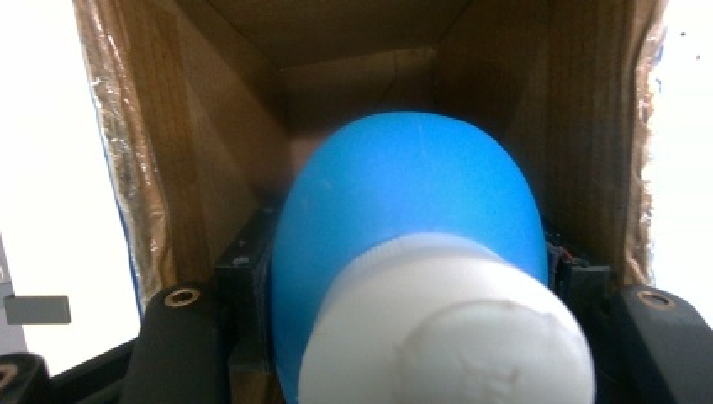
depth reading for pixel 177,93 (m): 0.085
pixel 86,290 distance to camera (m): 0.261
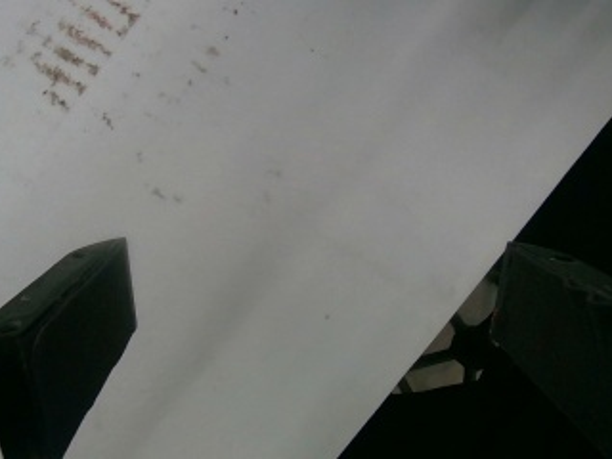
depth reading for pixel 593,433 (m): 0.072
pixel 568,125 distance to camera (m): 0.231
